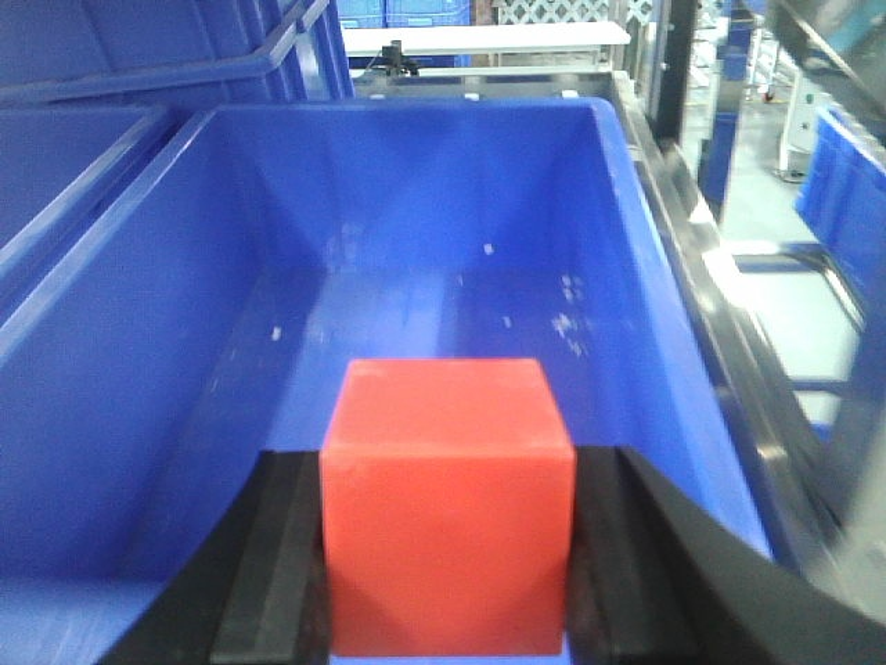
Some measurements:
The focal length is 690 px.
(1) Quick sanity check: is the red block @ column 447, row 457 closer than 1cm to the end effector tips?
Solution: no
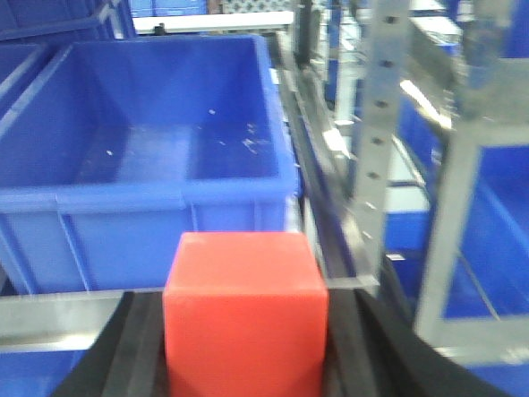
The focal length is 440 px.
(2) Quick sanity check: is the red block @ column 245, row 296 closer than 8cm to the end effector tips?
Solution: yes
